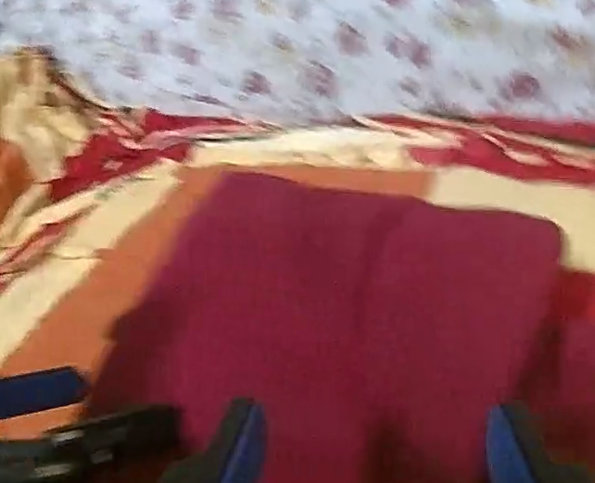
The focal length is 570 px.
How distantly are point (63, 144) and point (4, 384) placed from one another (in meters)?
0.48

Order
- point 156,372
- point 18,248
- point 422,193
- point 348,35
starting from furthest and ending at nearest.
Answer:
1. point 18,248
2. point 348,35
3. point 422,193
4. point 156,372

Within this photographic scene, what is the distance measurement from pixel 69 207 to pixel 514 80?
44.2 cm

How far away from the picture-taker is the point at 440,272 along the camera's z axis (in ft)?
0.69

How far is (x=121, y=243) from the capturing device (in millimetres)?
447

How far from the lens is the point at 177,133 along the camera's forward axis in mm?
611

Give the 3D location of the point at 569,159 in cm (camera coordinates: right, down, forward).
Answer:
(19.3, -6.1, 37.2)

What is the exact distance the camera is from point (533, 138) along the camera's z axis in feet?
1.30

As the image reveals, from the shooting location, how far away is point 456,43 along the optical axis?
0.43 meters

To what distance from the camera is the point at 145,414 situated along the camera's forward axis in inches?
7.69

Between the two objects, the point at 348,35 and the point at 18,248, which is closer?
the point at 348,35

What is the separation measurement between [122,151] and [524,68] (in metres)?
0.44

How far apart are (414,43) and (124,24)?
0.38 m

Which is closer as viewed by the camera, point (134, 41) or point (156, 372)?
point (156, 372)

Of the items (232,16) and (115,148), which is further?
(115,148)

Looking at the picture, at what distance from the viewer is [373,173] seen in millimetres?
431

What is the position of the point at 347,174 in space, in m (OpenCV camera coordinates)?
(0.038, -0.053, 0.442)

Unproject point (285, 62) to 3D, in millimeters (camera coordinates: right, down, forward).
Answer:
(-14, -171, 526)

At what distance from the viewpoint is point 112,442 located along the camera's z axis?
178 millimetres

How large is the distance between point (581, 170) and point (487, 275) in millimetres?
213

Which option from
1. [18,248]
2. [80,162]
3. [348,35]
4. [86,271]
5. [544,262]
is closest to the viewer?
[544,262]

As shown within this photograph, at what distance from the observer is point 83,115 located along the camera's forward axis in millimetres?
683

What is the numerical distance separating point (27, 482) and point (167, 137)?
0.52 meters
